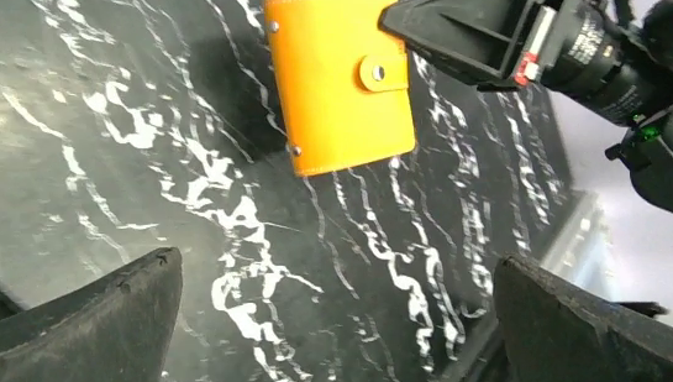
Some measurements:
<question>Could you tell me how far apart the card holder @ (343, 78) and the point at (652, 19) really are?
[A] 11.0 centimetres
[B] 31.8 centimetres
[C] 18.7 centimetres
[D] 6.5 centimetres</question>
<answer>[C]</answer>
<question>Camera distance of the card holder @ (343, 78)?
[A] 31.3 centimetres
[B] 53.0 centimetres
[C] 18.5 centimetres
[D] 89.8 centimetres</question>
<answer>[A]</answer>
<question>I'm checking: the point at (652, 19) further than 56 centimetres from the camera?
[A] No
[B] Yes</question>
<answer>[A]</answer>
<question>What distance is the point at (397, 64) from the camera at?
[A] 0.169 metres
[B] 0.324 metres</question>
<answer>[B]</answer>
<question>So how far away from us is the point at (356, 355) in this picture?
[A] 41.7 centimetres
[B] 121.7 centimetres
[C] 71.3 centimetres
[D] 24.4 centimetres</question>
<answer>[A]</answer>
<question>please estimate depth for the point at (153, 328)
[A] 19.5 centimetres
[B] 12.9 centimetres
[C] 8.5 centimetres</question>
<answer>[B]</answer>
